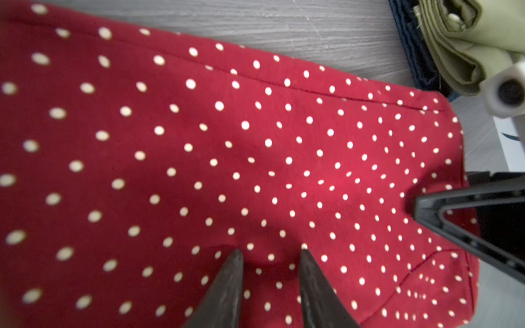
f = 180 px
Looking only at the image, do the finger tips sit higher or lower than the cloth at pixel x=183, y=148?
lower
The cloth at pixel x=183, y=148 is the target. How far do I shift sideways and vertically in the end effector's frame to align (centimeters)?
left 4.0 and up 5.2
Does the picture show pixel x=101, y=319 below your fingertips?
yes
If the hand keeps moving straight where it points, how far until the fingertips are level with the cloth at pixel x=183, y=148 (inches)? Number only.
0.8
